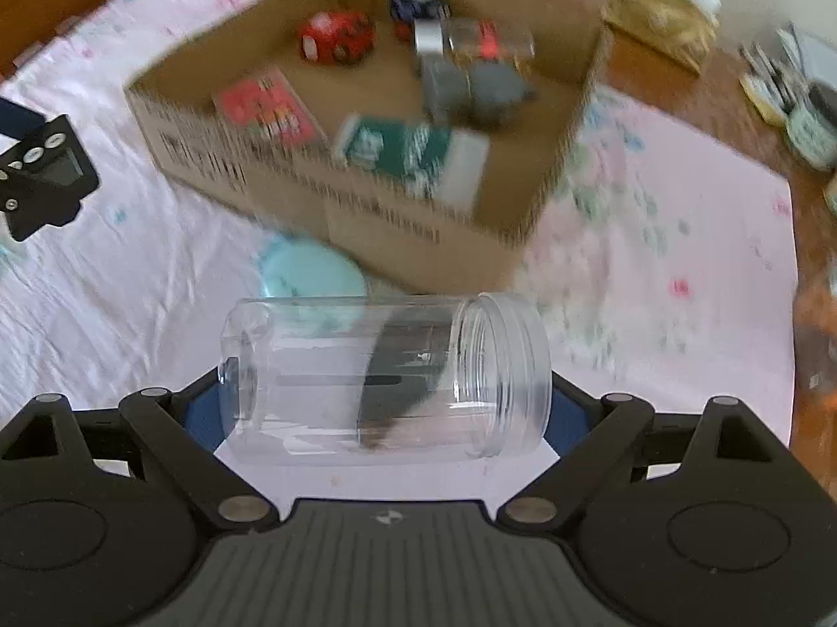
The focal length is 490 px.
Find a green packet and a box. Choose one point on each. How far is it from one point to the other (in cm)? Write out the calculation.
Green packet: at (439, 162), depth ≈ 25.1 cm
Box: at (421, 245), depth ≈ 22.9 cm
Offset across the image ≈ 4.5 cm
Depth offset = 25.1 - 22.9 = 2.2 cm
Total distance = √(offset across the image² + depth offset²) = √(4.5² + 2.2²) = 5.0 cm
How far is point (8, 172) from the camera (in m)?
0.14
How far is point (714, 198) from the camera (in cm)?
32.7
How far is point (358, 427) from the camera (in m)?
0.11
